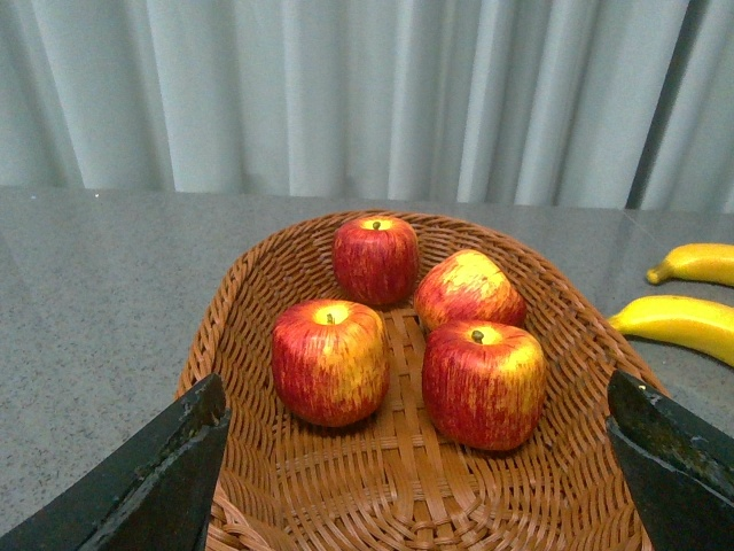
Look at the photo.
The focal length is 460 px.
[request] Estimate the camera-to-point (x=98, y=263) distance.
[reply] 18.5 inches.
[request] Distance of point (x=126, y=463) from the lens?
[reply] 2.7 inches.
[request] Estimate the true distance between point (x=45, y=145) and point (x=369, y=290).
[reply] 24.4 inches.
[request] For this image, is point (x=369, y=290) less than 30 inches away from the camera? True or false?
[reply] True.
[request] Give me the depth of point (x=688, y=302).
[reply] 14.4 inches.
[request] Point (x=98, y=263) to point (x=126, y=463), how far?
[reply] 18.5 inches.
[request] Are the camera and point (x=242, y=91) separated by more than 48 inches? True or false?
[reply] False.
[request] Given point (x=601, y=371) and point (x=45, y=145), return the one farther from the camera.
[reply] Point (x=45, y=145).
